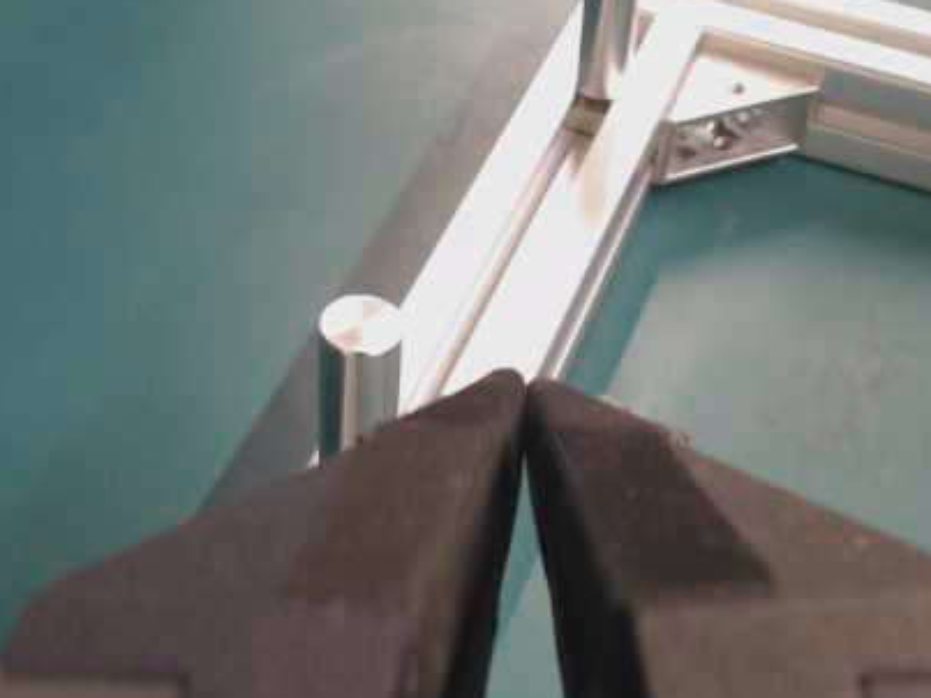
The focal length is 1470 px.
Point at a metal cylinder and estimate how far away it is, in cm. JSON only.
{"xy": [359, 333], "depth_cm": 20.2}
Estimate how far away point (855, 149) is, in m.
0.356
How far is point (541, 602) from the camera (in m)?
0.274
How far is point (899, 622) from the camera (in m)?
0.076
